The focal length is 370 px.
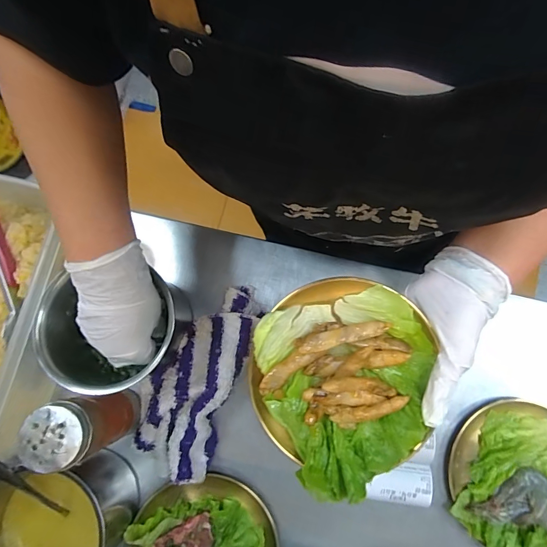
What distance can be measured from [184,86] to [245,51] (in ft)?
0.142

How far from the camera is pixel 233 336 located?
43.5cm

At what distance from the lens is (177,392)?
1.380ft

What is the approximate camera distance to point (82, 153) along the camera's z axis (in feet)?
1.043

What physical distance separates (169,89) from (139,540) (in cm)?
44.3

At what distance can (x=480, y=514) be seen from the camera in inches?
15.36

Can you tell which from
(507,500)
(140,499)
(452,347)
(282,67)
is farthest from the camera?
(140,499)

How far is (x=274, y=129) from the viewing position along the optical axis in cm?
20.0

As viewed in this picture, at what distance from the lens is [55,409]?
35.3 cm

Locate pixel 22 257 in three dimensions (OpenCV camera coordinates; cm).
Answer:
(-26.2, -1.9, 42.5)

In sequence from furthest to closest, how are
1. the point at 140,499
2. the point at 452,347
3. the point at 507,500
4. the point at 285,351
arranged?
1. the point at 140,499
2. the point at 507,500
3. the point at 285,351
4. the point at 452,347

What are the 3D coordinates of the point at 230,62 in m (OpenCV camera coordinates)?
(-0.019, -0.104, 0.181)

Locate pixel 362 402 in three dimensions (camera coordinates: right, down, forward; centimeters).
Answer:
(7.9, 10.8, 30.6)

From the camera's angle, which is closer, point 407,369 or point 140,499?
point 407,369

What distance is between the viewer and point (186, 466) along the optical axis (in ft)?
1.355

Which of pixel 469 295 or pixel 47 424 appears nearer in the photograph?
pixel 469 295

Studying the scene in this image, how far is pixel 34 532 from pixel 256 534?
0.748ft

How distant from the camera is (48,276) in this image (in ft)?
1.298

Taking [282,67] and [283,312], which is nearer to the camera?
[282,67]

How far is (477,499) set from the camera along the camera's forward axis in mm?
396

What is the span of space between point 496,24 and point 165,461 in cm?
47.7

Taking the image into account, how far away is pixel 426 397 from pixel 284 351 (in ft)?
0.401

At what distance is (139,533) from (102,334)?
0.755ft
